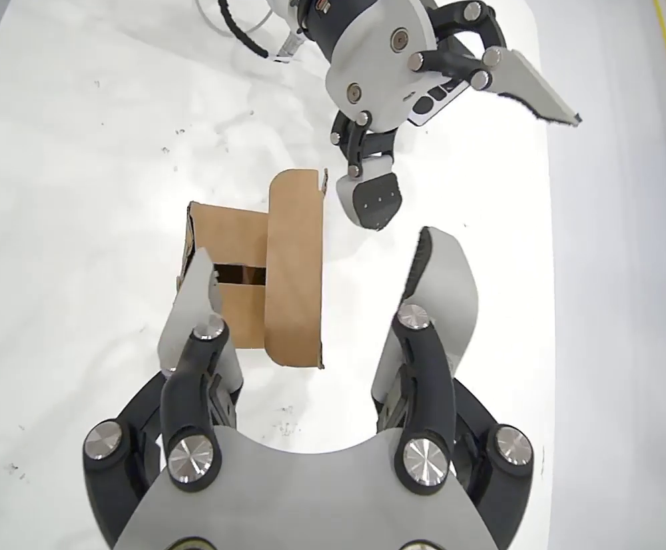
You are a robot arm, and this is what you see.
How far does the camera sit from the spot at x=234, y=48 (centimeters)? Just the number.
28.1

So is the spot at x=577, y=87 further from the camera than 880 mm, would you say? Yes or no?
yes

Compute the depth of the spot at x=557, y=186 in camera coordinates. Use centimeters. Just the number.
143.5

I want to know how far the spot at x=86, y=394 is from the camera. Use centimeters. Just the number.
22.7

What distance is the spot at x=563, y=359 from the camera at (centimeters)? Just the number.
137.5

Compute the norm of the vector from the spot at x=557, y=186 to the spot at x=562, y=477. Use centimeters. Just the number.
122.7

